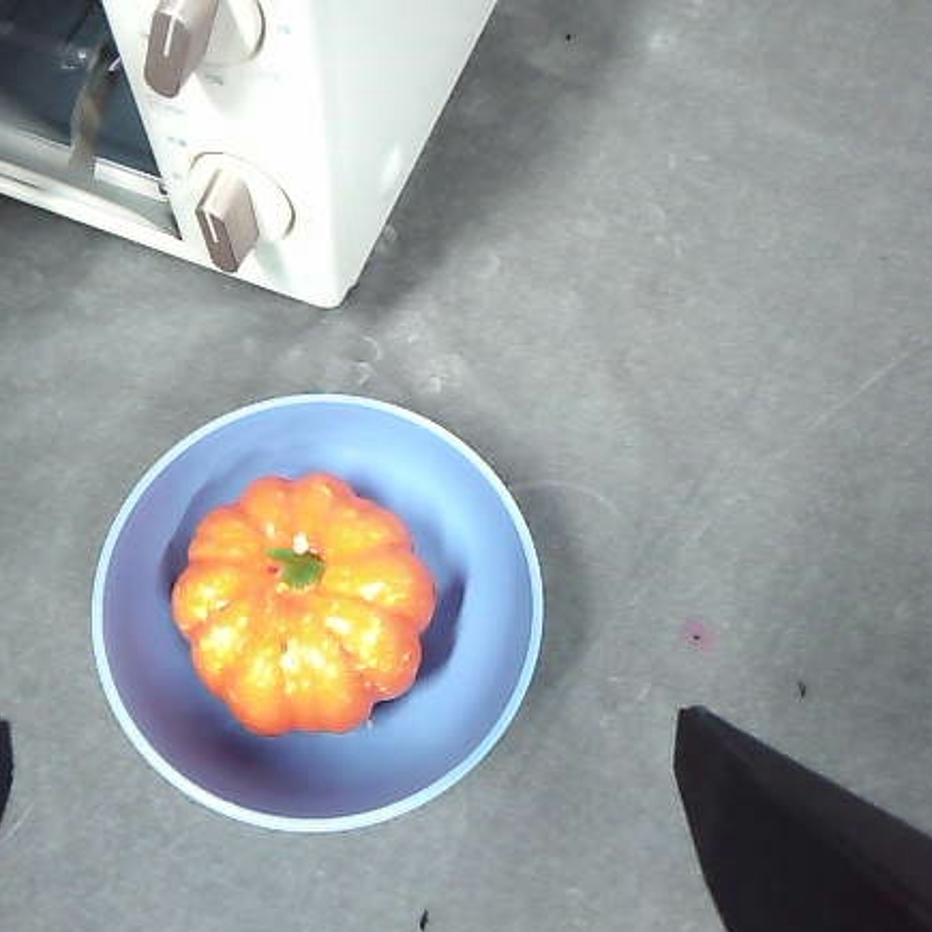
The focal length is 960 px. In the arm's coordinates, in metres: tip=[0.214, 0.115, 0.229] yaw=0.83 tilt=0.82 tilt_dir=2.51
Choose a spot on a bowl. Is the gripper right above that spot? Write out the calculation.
Bowl: pixel (487, 645)
Going straight down, the gripper lands at: (408, 883)
Error right in the image ≈ 0.028 m
Error up in the image ≈ 0.069 m
Image right, in the arm's axes = (cos(yaw), sin(yaw)) = (cos(0.83), sin(0.83)) = (0.675, 0.738)
Image up, in the arm's axes = (-sin(yaw), cos(yaw)) = (-0.738, 0.675)
Move = error right × image right + error up × image up = 0.028 × (0.675, 0.738) + 0.069 × (-0.738, 0.675) = (-0.032, 0.067) m
Target = tip + move = (0.214, 0.115) + (-0.032, 0.067) = (0.182, 0.182) m
Length of the move = √((-0.032)² + 0.067²) = 0.074 m
Lined up (within 0.02 m)? 0.074 ≥ 0.02, so no
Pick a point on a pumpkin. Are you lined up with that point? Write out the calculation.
Pumpkin: pixel (301, 603)
Going straight down, the gripper lands at: (408, 883)
Error right in the image ≈ -0.029 m
Error up in the image ≈ 0.071 m
Image right, in the arm's axes = (cos(yaw), sin(yaw)) = (cos(0.83), sin(0.83)) = (0.675, 0.738)
Image up, in the arm's axes = (-sin(yaw), cos(yaw)) = (-0.738, 0.675)
Move = error right × image right + error up × image up = -0.029 × (0.675, 0.738) + 0.071 × (-0.738, 0.675) = (-0.072, 0.027) m
Target = tip + move = (0.214, 0.115) + (-0.072, 0.027) = (0.142, 0.142) m
Length of the move = √((-0.072)² + 0.027²) = 0.077 m
Lined up (within 0.02 m)? 0.077 ≥ 0.02, so no
